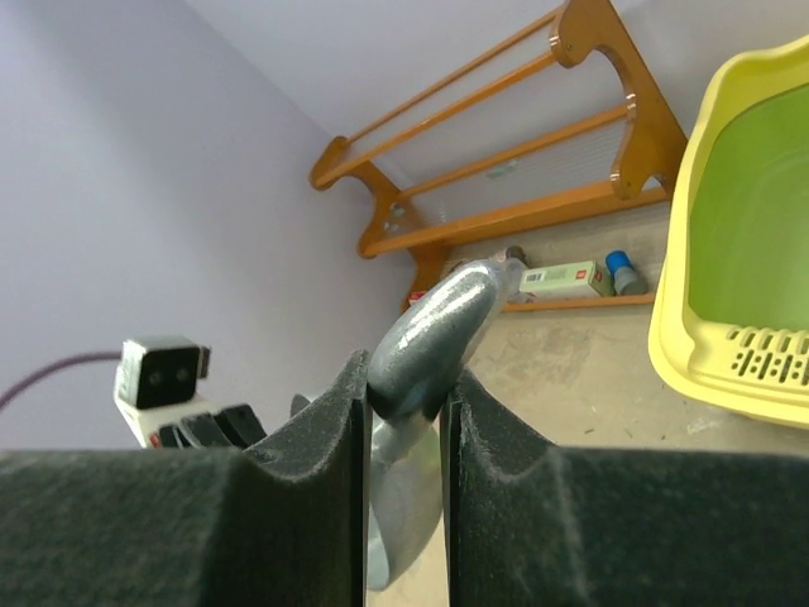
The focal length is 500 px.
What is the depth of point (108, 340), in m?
0.660
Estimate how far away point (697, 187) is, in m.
0.477
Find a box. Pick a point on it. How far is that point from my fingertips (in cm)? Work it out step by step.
Where the fingertips would meet: pixel (409, 363), depth ≈ 15.0 cm
Box: pixel (585, 278), depth ≈ 59.8 cm
Forward = object depth - fingertip depth = 59.8 - 15.0 = 44.8 cm
Right of the fingertips ≈ 21.0 cm
Down from the fingertips ≈ -5.4 cm
Total distance = √(forward² + right² + down²) = √(44.8² + 21.0² + (-5.4)²) = 49.8 cm
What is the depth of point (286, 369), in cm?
81.0
